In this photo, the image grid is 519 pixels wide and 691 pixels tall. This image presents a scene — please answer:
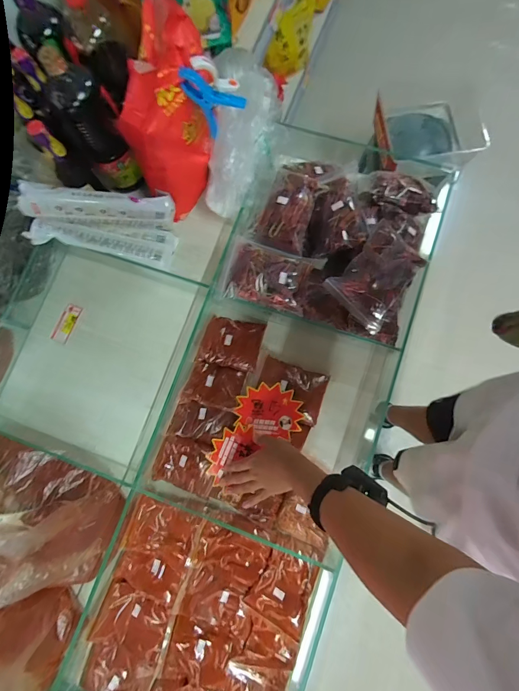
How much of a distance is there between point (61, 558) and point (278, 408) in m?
0.456

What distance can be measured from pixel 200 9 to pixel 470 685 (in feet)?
3.398

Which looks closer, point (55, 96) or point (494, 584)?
point (494, 584)

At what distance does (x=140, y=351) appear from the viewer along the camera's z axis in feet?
2.493

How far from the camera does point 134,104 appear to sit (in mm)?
524

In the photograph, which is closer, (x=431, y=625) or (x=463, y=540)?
(x=431, y=625)

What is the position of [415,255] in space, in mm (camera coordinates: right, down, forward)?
(297, -171, 632)

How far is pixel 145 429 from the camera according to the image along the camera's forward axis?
732mm

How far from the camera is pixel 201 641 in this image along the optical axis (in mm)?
625

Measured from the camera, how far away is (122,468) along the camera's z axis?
27.50 inches

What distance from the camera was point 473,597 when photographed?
0.765 ft

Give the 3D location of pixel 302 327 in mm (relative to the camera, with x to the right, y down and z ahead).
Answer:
(97, -40, 743)

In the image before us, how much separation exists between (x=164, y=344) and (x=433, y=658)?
67.6cm

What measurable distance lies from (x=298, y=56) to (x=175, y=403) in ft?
5.505

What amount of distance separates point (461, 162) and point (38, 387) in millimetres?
1415

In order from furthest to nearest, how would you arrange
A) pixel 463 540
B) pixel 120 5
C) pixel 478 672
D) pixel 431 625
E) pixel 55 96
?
pixel 120 5 → pixel 55 96 → pixel 463 540 → pixel 431 625 → pixel 478 672

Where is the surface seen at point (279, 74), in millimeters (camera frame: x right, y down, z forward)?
(95, -1266, 1557)

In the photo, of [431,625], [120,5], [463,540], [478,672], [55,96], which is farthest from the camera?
[120,5]

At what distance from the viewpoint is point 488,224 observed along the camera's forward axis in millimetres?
1886

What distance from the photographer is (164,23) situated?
0.537 metres

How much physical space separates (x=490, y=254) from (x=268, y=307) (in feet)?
6.177

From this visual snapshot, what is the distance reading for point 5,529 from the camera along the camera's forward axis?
606 millimetres

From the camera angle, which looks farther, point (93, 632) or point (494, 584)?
point (93, 632)
